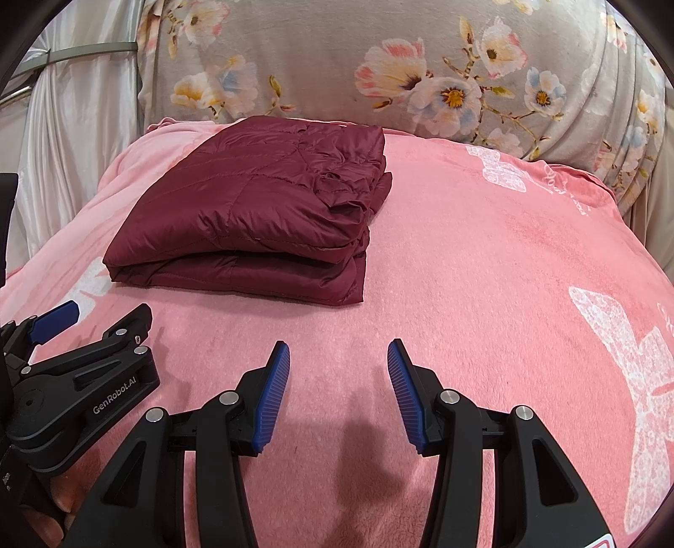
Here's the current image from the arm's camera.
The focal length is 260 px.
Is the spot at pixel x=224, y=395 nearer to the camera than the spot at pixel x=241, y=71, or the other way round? the spot at pixel x=224, y=395
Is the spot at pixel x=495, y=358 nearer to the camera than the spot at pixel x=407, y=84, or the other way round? the spot at pixel x=495, y=358
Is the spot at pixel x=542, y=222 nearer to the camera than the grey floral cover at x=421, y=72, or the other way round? the spot at pixel x=542, y=222
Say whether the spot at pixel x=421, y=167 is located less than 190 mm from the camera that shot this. no
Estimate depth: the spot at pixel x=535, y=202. 387 mm
